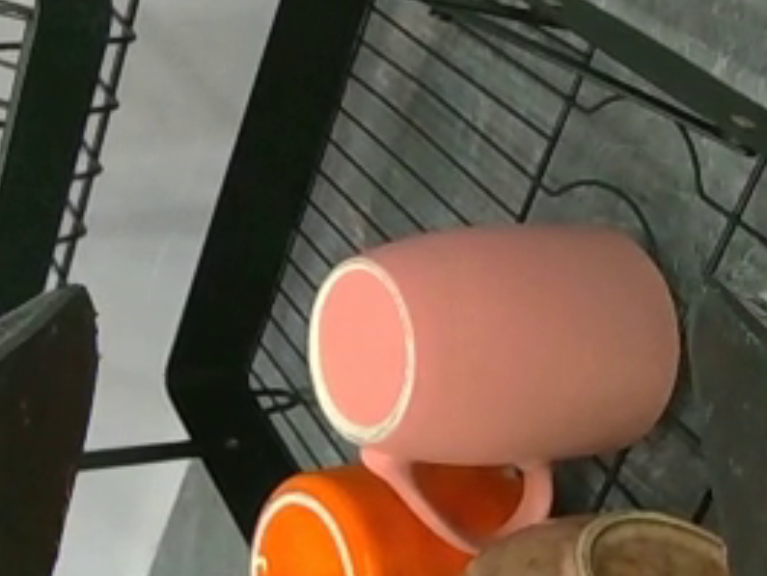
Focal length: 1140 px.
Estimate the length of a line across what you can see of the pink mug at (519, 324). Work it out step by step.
Actual size ≈ 11.8 cm
Edge pixels: (363, 457), (624, 236)
Size in pixels = sqrt((624 - 363)^2 + (457 - 236)^2) = 342 px
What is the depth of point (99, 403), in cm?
70.2
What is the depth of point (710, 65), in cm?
41.1
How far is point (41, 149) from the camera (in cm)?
26.6
